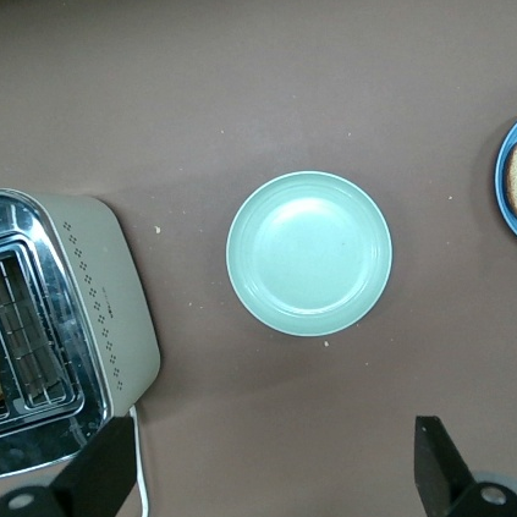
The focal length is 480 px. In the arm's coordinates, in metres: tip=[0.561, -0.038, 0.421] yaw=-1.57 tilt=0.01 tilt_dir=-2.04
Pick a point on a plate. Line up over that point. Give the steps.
Plate: pixel (309, 248)
Going straight down, the gripper lands at: (297, 266)
Offset right in the image ≈ 0.016 m
Offset up in the image ≈ 0.022 m
Image right, in the arm's axes = (cos(yaw), sin(yaw)) = (cos(-1.57), sin(-1.57)) = (0.001, -1.000)
Image up, in the arm's axes = (-sin(yaw), cos(yaw)) = (1.000, 0.001)
Move = offset right * image right + offset up * image up = 0.016 * (0.001, -1.000) + 0.022 * (1.000, 0.001) = (0.022, -0.016) m
Goal = tip + move = (0.561, -0.038) + (0.022, -0.016) = (0.583, -0.054) m
Distance to move = sqrt(0.022^2 + (-0.016)^2) = 0.027 m
Already lined up (within 0.02 m)? 0.027 >= 0.02, so no
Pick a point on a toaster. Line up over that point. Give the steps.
Toaster: pixel (43, 263)
Going straight down, the gripper lands at: (297, 266)
Offset right in the image ≈ -0.217 m
Offset up in the image ≈ 0.029 m
Image right, in the arm's axes = (cos(yaw), sin(yaw)) = (cos(-1.57), sin(-1.57)) = (0.001, -1.000)
Image up, in the arm's axes = (-sin(yaw), cos(yaw)) = (1.000, 0.001)
Move = offset right * image right + offset up * image up = -0.217 * (0.001, -1.000) + 0.029 * (1.000, 0.001) = (0.029, 0.217) m
Goal = tip + move = (0.561, -0.038) + (0.029, 0.217) = (0.590, 0.179) m
Distance to move = sqrt(0.029^2 + 0.217^2) = 0.219 m
Already lined up (within 0.02 m)? 0.219 >= 0.02, so no
